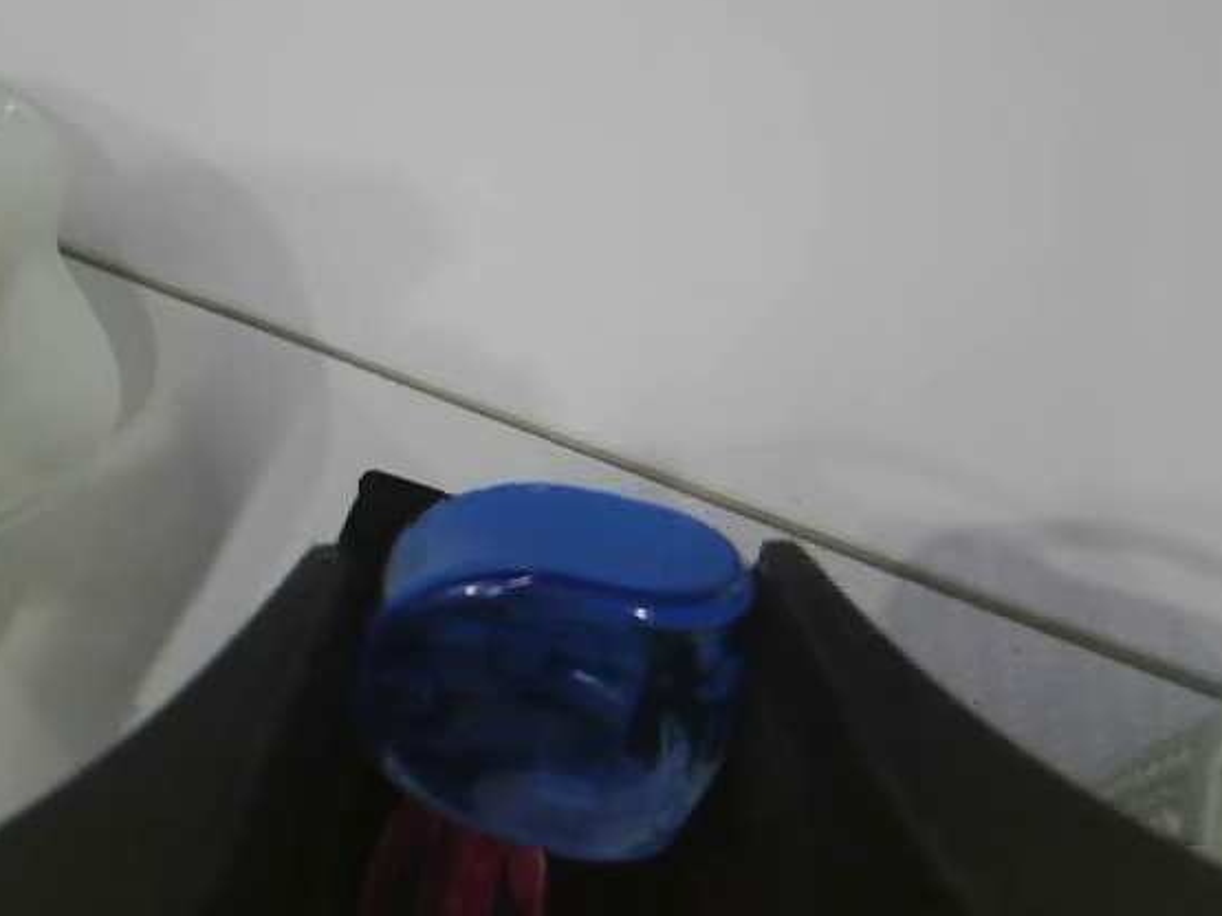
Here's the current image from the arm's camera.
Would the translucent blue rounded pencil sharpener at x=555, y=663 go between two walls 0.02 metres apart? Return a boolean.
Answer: false
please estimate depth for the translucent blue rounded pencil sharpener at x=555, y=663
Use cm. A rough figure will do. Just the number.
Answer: 10
